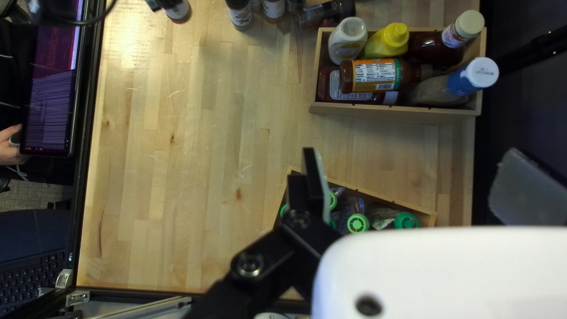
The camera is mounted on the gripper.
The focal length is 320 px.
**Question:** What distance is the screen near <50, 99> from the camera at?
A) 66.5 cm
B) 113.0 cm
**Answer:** A

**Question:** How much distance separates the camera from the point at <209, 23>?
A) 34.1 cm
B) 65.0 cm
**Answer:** B

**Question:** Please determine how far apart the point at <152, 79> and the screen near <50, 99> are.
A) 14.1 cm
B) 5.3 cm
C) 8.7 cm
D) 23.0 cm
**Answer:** D

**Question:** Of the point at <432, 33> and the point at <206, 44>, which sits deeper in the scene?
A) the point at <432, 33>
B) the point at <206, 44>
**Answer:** B

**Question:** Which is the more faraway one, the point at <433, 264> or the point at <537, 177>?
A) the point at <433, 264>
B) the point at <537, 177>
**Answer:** B

